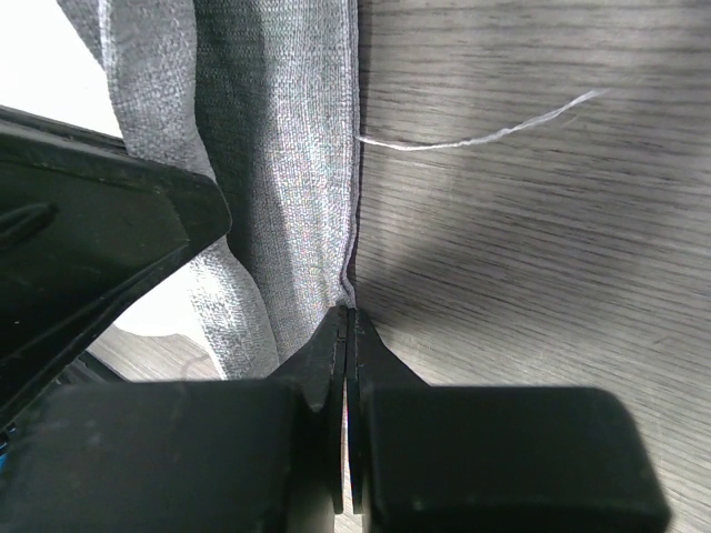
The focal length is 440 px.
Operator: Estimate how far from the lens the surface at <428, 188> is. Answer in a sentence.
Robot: Along the camera's viewing axis, the surface at <428, 188> is 11.1cm out.
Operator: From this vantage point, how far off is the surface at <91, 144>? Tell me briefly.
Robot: The surface at <91, 144> sits 7.9cm from the camera.
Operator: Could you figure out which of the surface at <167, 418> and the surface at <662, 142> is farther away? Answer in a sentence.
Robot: Looking at the surface at <167, 418> and the surface at <662, 142>, the one further back is the surface at <662, 142>.
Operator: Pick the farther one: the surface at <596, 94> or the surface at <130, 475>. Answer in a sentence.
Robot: Comparing the surface at <130, 475> and the surface at <596, 94>, the more distant object is the surface at <596, 94>.
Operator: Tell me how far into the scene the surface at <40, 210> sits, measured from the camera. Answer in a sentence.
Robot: The distance from the camera to the surface at <40, 210> is 7.0cm.
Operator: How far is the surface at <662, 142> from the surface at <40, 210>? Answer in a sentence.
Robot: The distance separating the surface at <662, 142> and the surface at <40, 210> is roughly 10.9cm.
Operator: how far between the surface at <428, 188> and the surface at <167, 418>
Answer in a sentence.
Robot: A string stretched from the surface at <428, 188> to the surface at <167, 418> would measure 9.1cm.
